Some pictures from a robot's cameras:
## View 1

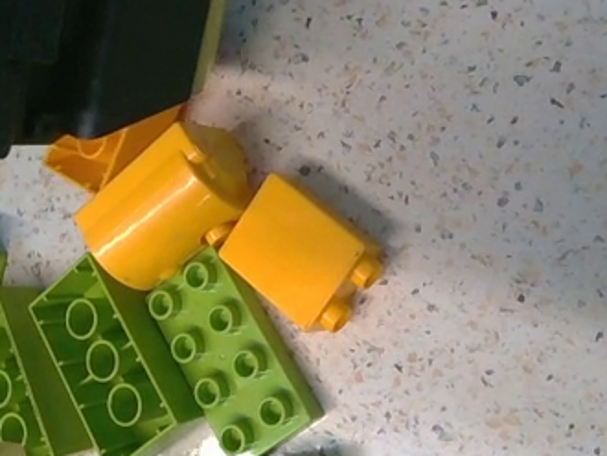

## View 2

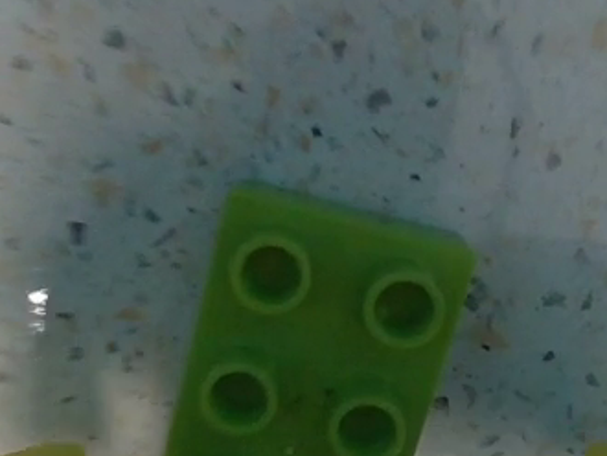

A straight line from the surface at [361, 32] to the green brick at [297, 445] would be 2.1 inches long.
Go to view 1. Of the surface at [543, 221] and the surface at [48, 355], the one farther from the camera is the surface at [48, 355].
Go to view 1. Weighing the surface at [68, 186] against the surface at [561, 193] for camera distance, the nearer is the surface at [561, 193].
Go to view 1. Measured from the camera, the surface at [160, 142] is 8.3 inches away.
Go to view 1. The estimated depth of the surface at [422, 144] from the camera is 8.3 inches.
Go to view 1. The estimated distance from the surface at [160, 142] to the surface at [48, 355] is 3.6 inches.
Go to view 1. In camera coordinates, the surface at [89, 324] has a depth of 9.5 inches.
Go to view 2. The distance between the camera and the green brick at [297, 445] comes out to 3.6 inches.
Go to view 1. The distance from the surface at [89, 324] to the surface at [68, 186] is 2.3 inches.
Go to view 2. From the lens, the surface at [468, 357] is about 3.9 inches away.
